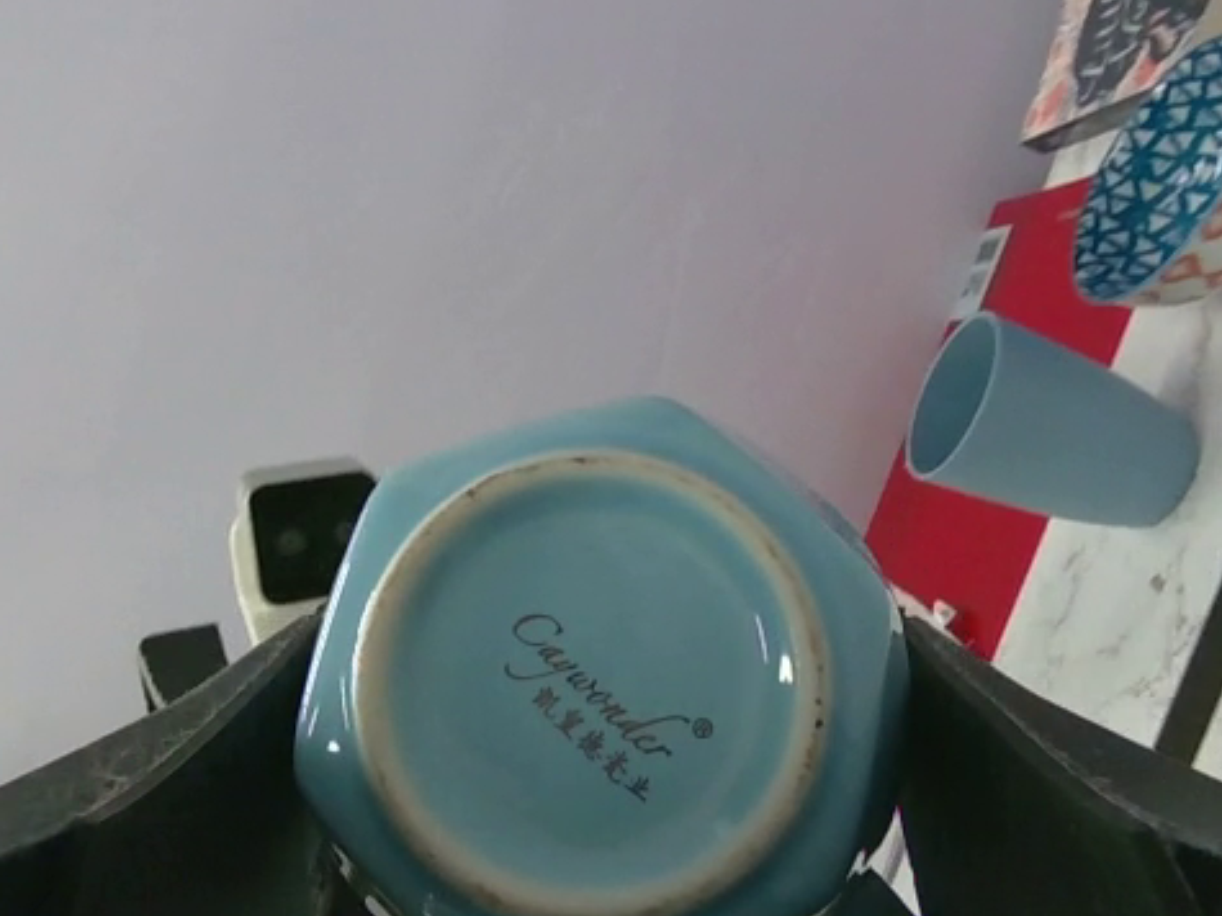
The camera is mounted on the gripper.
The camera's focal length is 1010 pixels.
1. If someone behind the camera can't find the pale blue cup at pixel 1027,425, should I say check to the right or left of the mug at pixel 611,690?
right
2. Was the camera aimed too far right to have the pale blue cup centred?
no
3. Would the test x > width / 2 evaluate to true for the small blue patterned bowl at pixel 1164,176?
yes
4. Cutting the print down the middle and keeping only the right piece, would you still have most of the small blue patterned bowl at pixel 1164,176?
yes
